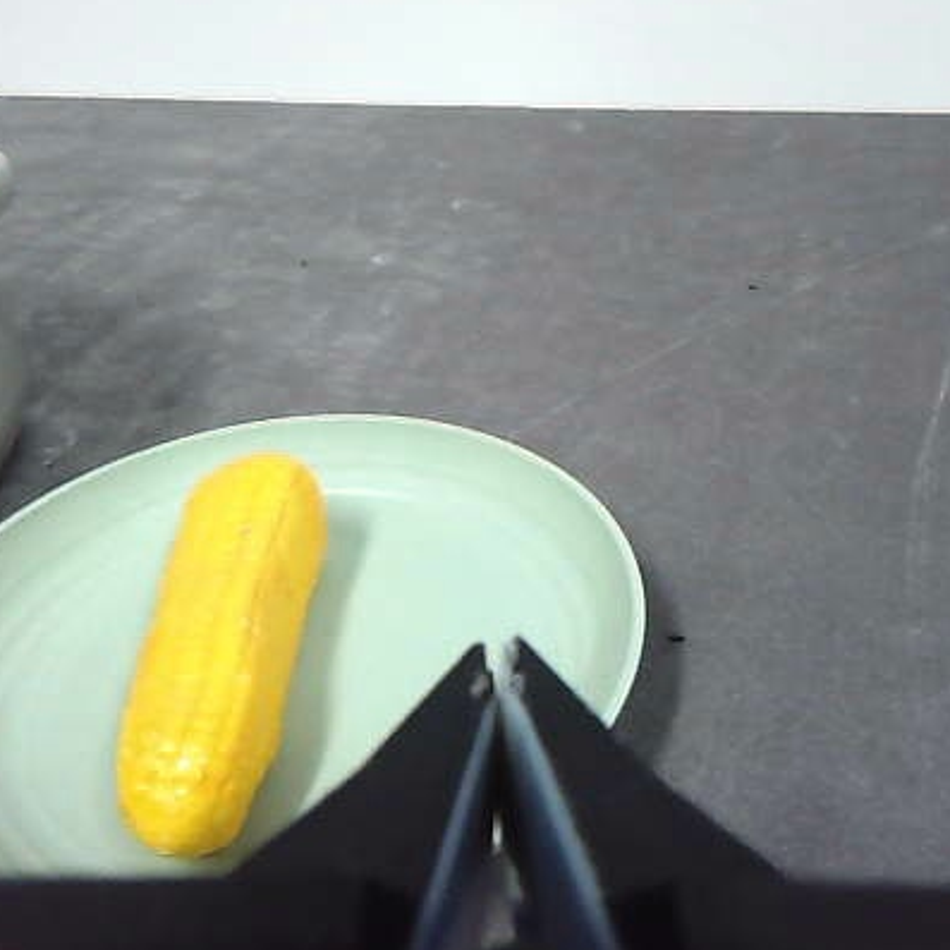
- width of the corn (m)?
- Approximately 0.036 m.
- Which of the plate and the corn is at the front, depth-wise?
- The corn.
